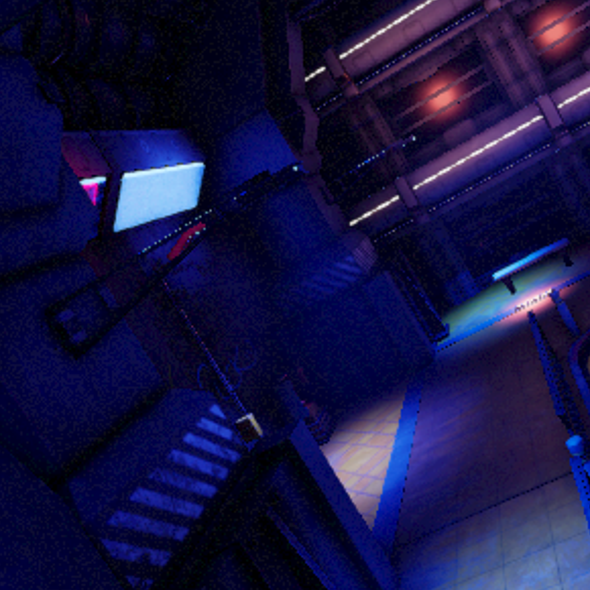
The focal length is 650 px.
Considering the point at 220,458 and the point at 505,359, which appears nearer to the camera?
the point at 220,458

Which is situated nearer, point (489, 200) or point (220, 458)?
point (220, 458)

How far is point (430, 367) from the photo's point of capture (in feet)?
57.0

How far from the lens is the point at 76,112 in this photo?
45.2 feet

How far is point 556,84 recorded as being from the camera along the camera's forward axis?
19.4 meters

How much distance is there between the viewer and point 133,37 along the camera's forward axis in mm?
15521

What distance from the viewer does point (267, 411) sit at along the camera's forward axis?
55.3 ft

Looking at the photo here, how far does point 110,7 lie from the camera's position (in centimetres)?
1529

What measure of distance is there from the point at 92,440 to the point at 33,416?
71 cm

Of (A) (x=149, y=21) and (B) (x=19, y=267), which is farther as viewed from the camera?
(A) (x=149, y=21)

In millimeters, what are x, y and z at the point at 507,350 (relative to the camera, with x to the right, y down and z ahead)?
(5148, 1330, 15117)

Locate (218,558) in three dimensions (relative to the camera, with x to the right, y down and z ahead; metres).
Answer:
(-0.71, 2.65, 6.92)

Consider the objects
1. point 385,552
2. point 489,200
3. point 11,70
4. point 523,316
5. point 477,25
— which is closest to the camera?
point 11,70

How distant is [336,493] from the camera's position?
9076 millimetres

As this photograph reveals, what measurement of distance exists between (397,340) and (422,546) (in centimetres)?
836

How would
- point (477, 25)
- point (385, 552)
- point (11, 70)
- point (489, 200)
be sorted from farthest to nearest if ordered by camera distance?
point (489, 200), point (477, 25), point (385, 552), point (11, 70)

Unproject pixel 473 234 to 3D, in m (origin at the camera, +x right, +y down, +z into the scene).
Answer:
(6.16, -2.06, 21.50)

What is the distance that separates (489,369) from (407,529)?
5.38 m

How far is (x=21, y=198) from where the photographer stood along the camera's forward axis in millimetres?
7362

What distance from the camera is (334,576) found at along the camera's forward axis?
833 centimetres

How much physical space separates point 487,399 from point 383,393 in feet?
15.2

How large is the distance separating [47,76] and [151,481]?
9.56 meters

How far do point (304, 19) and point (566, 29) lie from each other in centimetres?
838
